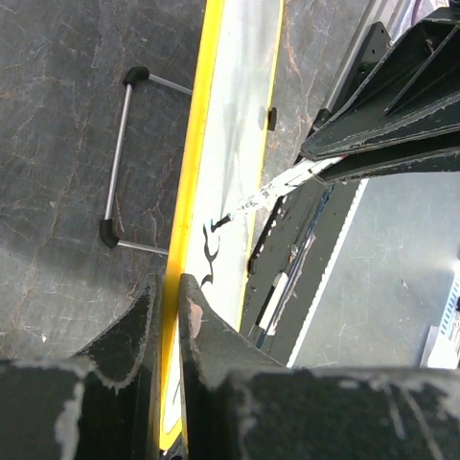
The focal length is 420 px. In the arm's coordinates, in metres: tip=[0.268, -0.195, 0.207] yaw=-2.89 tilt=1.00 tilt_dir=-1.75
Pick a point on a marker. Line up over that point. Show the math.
Marker: pixel (295, 176)
Going straight down, the gripper lands at: (29, 252)
Error right in the image ≈ 0.083 m
Error up in the image ≈ 0.045 m
Image right, in the arm's axes = (cos(yaw), sin(yaw)) = (cos(-2.89), sin(-2.89)) = (-0.969, -0.249)
Image up, in the arm's axes = (-sin(yaw), cos(yaw)) = (0.249, -0.969)
Move = error right × image right + error up × image up = 0.083 × (-0.969, -0.249) + 0.045 × (0.249, -0.969) = (-0.069, -0.064) m
Target = tip + move = (0.268, -0.195) + (-0.069, -0.064) = (0.199, -0.259) m
Distance to move = √((-0.069)² + (-0.064)²) = 0.094 m
Lined up already (within 0.02 m)? 0.094 ≥ 0.02, so no
